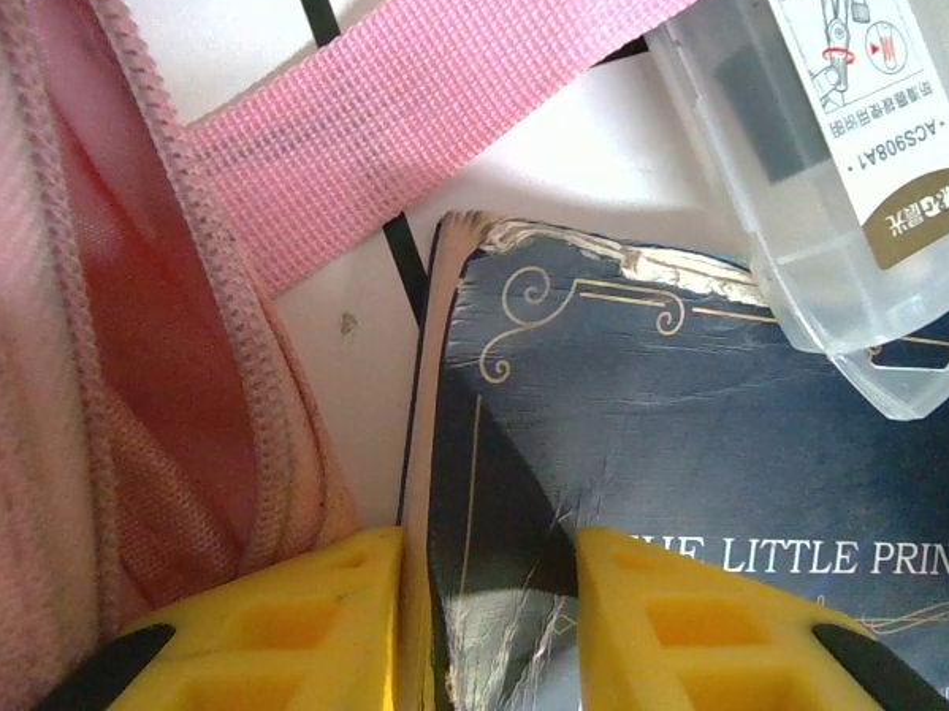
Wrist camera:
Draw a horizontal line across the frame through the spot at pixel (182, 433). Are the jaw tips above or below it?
Below.

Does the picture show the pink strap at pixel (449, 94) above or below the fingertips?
Above.

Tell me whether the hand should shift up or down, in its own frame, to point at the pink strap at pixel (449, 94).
Up.

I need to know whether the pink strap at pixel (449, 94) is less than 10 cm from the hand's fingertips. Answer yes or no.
Yes.

